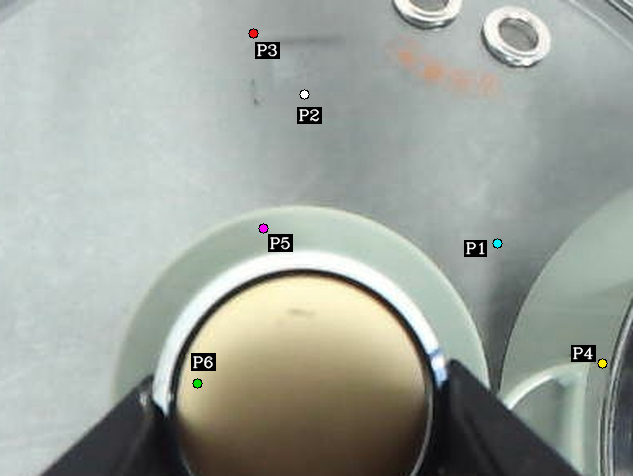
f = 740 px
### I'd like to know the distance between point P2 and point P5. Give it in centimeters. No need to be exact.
29

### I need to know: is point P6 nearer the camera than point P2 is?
yes

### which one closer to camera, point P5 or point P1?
point P5

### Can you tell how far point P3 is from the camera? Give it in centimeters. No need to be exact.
39

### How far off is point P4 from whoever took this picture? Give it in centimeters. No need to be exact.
25

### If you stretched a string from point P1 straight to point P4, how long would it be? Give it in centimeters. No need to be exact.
14

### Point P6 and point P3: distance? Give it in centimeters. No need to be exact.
31

